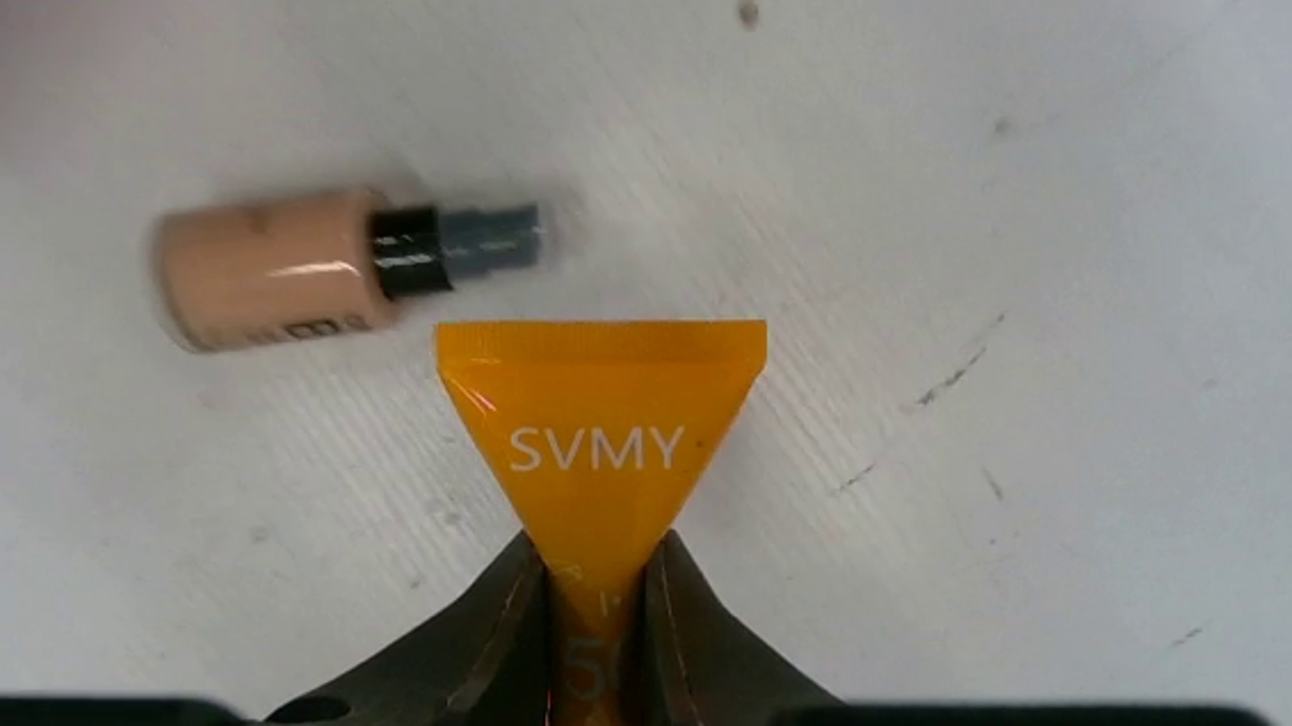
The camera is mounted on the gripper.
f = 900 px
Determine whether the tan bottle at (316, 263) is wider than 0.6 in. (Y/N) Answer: Y
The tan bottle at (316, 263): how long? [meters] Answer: about 0.090 m
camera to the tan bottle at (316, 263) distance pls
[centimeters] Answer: about 20.9 cm
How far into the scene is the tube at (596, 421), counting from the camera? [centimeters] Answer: about 11.2 cm
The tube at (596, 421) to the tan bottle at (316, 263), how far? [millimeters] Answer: about 127 mm
